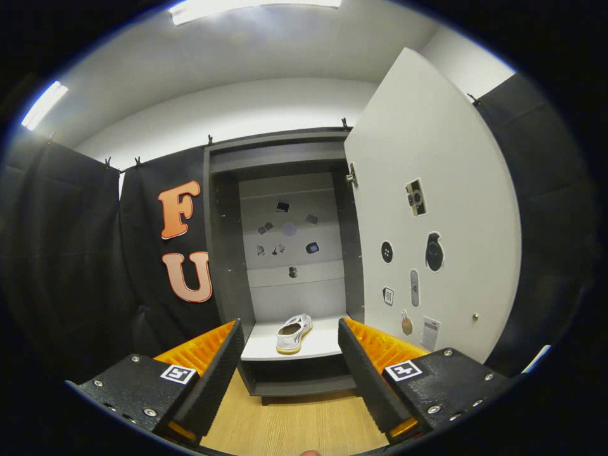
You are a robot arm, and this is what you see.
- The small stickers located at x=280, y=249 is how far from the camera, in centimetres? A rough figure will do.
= 72
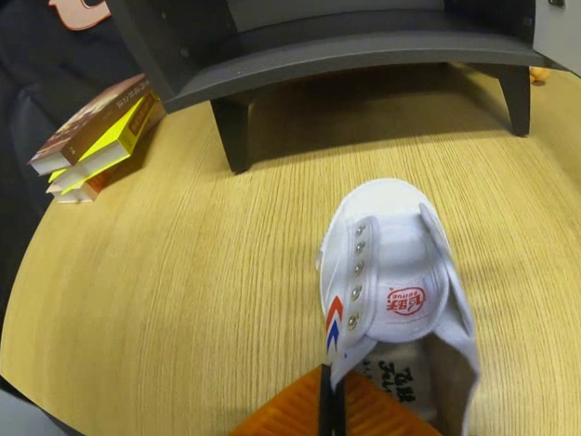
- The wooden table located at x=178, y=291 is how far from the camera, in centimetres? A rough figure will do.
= 24
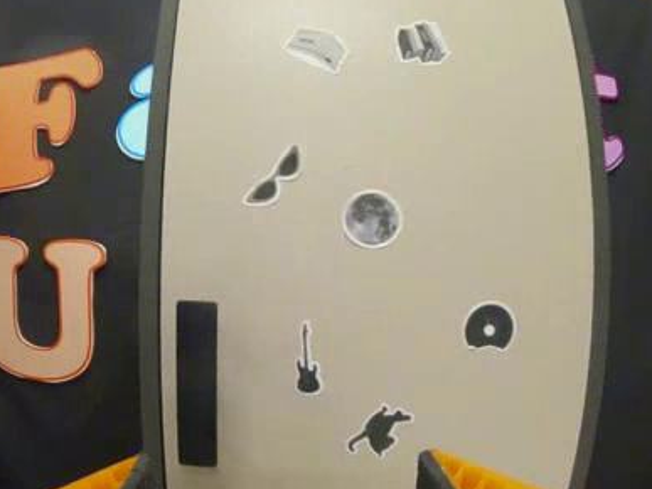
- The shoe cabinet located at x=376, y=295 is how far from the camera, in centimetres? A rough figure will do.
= 40
